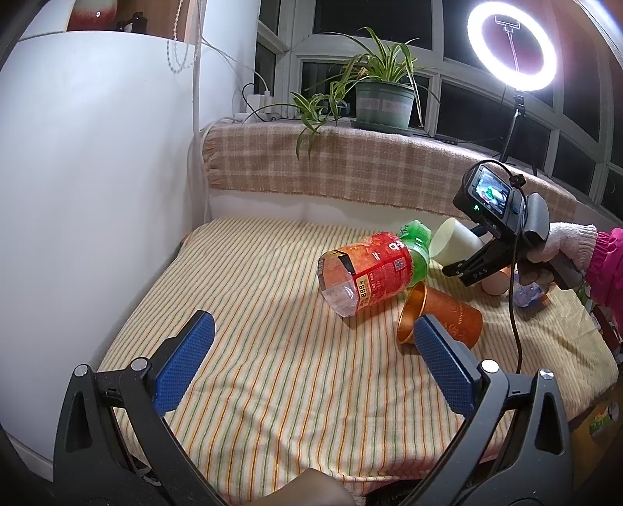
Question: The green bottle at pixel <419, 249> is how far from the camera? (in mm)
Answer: The depth is 301 millimetres.

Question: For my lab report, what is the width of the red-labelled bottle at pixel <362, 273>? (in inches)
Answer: Close to 3.0 inches.

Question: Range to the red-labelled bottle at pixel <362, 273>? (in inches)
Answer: Somewhere near 9.6 inches.

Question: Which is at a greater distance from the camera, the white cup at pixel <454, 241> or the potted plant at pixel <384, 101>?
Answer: My answer is the potted plant.

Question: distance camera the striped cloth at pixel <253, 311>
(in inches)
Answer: 10.9 inches or so.

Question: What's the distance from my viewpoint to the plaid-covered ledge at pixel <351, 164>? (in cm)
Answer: It's about 41.4 centimetres away.

